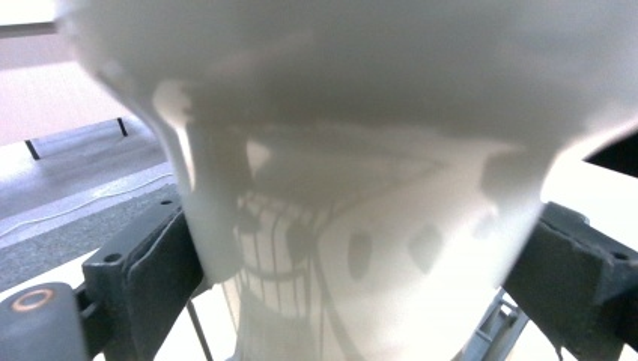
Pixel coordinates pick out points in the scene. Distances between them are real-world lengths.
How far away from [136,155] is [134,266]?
1.884 m

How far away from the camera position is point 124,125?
1.916 m

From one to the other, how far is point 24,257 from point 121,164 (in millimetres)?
623

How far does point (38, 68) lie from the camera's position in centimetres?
104.6

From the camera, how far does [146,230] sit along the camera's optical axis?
7.2 centimetres

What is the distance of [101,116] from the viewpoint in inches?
48.42

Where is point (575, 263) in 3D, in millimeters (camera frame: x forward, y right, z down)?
(65, 52, 17)

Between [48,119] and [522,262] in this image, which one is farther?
[48,119]

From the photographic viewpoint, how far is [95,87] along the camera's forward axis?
46.21 inches

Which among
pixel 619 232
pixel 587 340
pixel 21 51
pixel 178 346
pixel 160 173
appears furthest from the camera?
pixel 160 173

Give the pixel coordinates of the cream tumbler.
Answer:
(360, 172)

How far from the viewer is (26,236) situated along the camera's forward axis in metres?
1.190

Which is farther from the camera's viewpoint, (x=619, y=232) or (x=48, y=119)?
(x=48, y=119)

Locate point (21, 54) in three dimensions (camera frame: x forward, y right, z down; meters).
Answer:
(1.007, -0.920, -0.389)

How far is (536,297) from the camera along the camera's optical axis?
0.240 ft

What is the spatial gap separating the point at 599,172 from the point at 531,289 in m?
0.393

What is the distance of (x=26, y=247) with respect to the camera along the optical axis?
114.7 centimetres

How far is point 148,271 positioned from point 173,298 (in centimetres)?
1.3
